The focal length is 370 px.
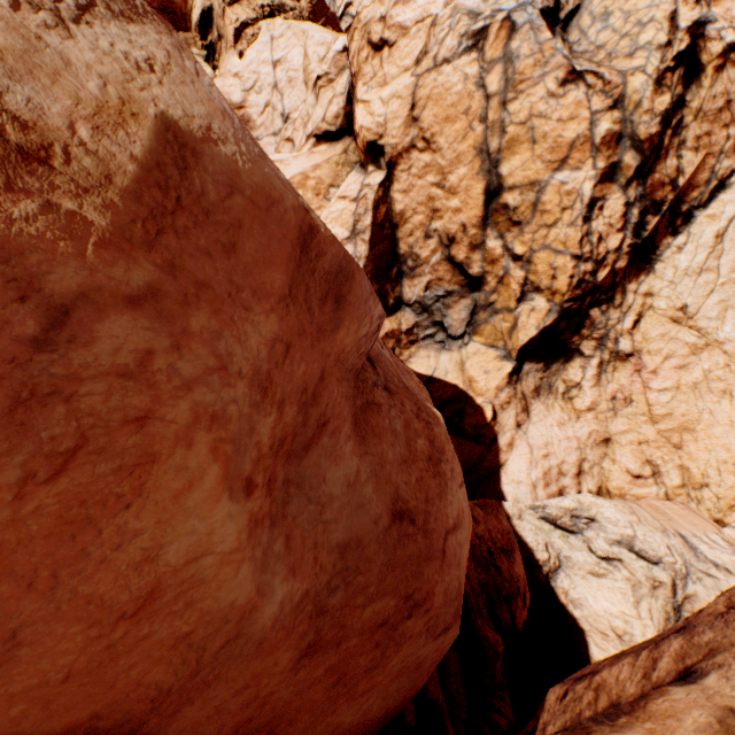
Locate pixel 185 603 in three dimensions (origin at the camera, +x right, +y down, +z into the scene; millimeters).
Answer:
(-960, 1244, 1938)

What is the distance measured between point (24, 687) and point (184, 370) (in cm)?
141

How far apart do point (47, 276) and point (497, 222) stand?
19.4 meters

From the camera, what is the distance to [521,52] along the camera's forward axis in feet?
50.3

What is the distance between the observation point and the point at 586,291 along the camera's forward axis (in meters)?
17.2

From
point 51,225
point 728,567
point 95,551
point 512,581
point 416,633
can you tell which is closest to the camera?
point 51,225

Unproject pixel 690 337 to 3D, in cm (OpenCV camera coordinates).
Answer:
(1570, -148, 1784)

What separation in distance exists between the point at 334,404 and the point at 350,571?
1.58 meters

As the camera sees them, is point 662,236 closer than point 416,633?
No

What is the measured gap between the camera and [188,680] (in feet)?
7.40

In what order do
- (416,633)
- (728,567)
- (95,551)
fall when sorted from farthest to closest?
(728,567) → (416,633) → (95,551)

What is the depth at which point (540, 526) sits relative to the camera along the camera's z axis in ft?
52.9

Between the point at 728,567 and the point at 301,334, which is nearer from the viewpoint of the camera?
the point at 301,334

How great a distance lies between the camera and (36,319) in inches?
46.9

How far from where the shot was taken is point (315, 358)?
2.95m

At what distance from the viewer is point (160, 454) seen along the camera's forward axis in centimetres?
157

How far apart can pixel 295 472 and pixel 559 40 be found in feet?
67.5

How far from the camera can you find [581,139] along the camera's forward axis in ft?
50.6

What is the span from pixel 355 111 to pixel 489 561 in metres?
23.1

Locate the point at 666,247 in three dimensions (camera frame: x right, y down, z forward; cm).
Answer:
(1427, -573, 1753)

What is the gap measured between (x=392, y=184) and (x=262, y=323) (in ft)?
65.8

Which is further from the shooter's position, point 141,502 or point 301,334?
point 301,334

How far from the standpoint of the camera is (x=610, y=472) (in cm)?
1825
